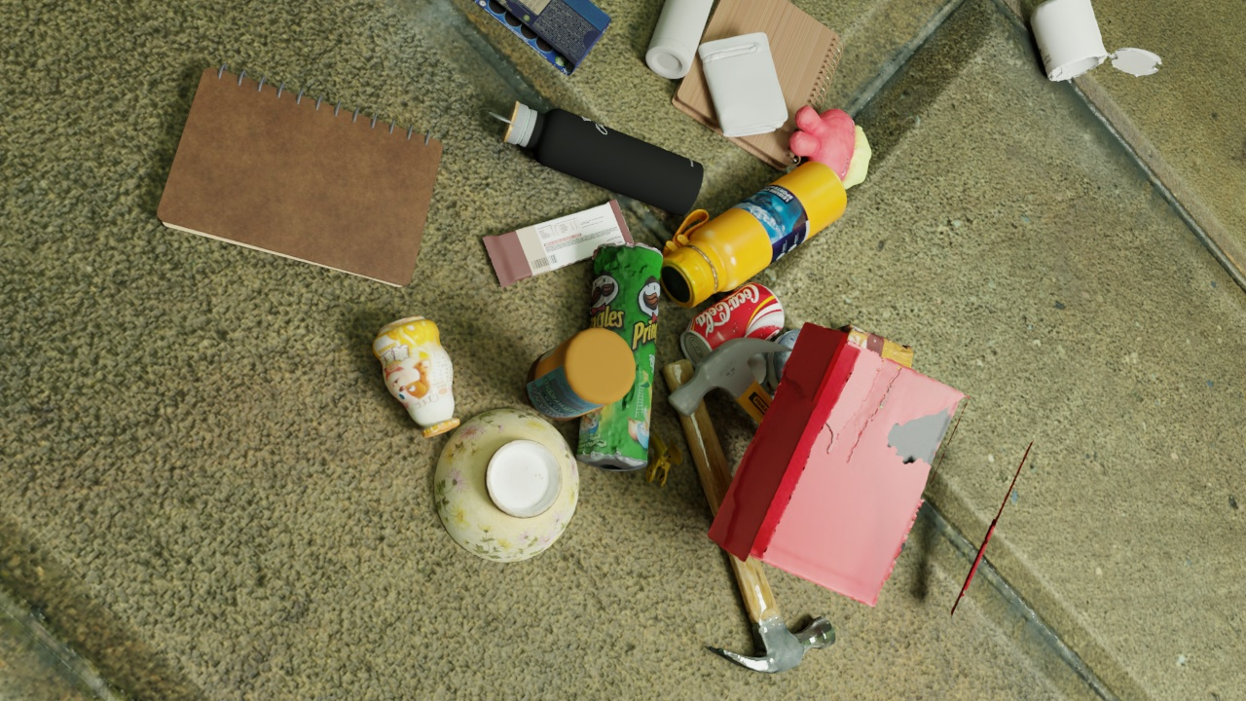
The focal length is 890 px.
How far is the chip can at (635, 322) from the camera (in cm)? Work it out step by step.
Edges: (629, 244), (611, 469)
Physical size across the line of sight ≈ 22.6 cm
Size in pixels = sqrt((629 - 611)^2 + (469 - 244)^2) = 226 px
Depth = focal length * physical size / size in pixels = 890 * 22.6 / 226 = 89.0 cm
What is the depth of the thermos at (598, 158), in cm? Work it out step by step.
Edges: (492, 115), (699, 192)
Physical size across the line of sight ≈ 23.3 cm
Size in pixels = sqrt((699 - 492)^2 + (192 - 115)^2) = 221 px
Depth = focal length * physical size / size in pixels = 890 * 23.3 / 221 = 93.8 cm
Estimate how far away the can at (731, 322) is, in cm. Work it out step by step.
Edges: (680, 340), (782, 305)
Physical size across the line of sight ≈ 11.5 cm
Size in pixels = sqrt((782 - 680)^2 + (340 - 305)^2) = 108 px
Depth = focal length * physical size / size in pixels = 890 * 11.5 / 108 = 94.8 cm
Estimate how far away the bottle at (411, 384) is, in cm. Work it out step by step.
Edges: (397, 319), (439, 434)
Physical size across the line of sight ≈ 11.3 cm
Size in pixels = sqrt((439 - 397)^2 + (434 - 319)^2) = 122 px
Depth = focal length * physical size / size in pixels = 890 * 11.3 / 122 = 82.4 cm
